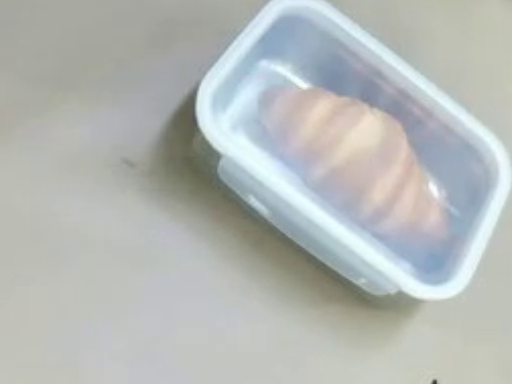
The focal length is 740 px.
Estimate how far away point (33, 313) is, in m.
0.390
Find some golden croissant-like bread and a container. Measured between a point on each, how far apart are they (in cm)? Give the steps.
Golden croissant-like bread: pixel (346, 147), depth ≈ 43.8 cm
Container: pixel (301, 45), depth ≈ 45.7 cm
Offset in the image plane ≈ 7.0 cm
Depth offset = 45.7 - 43.8 = 1.9 cm
Total distance = √(offset in the image plane² + depth offset²) = √(7.0² + 1.9²) = 7.3 cm
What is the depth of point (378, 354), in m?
0.440
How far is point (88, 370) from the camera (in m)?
0.387
